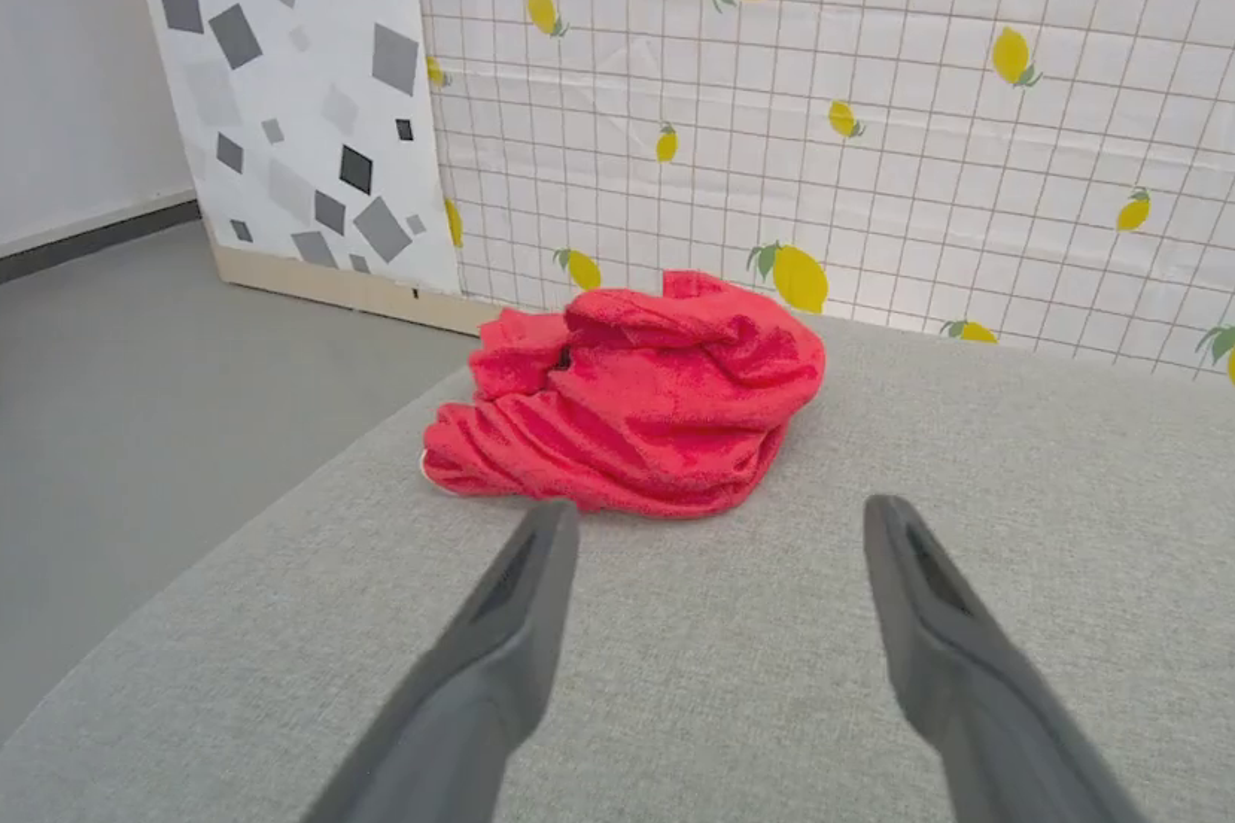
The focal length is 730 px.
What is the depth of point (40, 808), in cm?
23.0
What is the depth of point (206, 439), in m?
1.03
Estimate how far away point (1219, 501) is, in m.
0.34
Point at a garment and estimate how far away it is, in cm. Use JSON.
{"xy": [645, 388], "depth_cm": 32.1}
